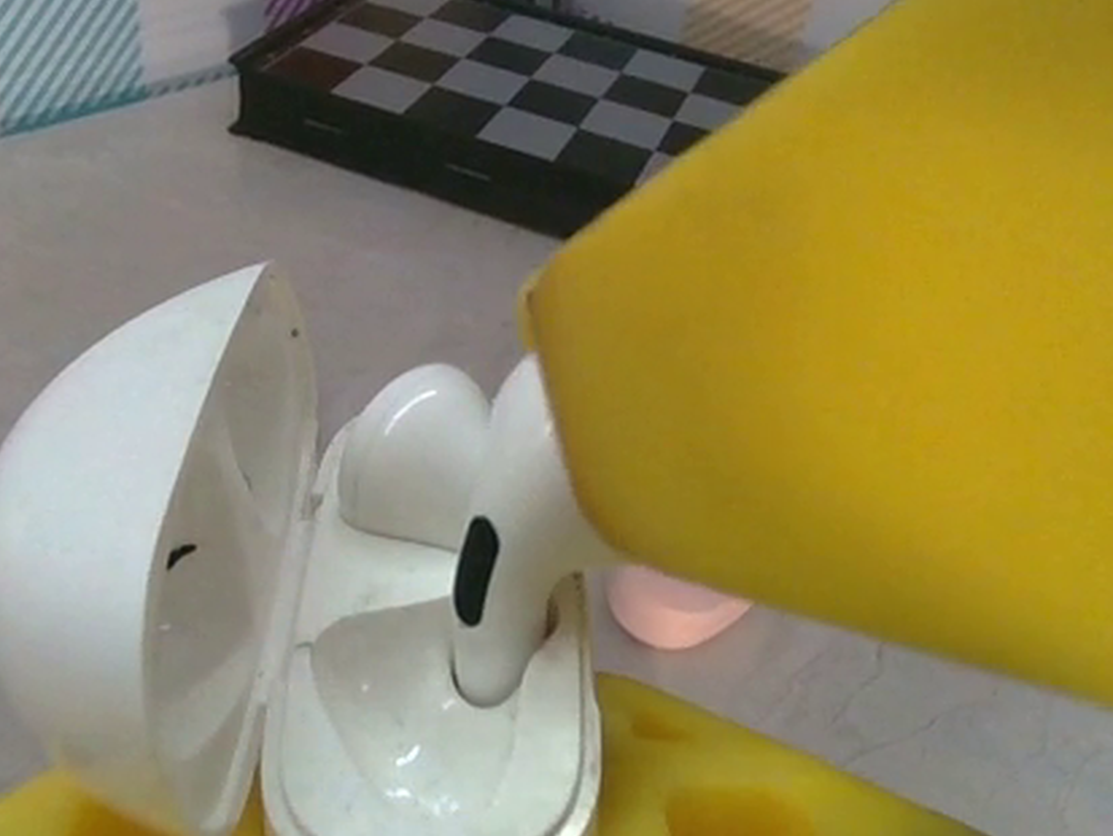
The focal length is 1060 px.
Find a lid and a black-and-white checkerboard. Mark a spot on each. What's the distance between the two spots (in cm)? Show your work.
Lid: at (138, 535), depth ≈ 5.5 cm
Black-and-white checkerboard: at (575, 98), depth ≈ 55.8 cm
Gap in the image plane ≈ 16.6 cm
Depth gap = 55.8 − 5.5 = 50.3 cm
Straight-line distance = √(gap in the image plane² + depth gap²) = √(16.6² + 50.3²) = 53.0 cm
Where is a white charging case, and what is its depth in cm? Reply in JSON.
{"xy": [206, 602], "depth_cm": 6.1}
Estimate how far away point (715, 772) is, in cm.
6.9
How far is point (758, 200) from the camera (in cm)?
4.1
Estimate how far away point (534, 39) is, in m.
0.61
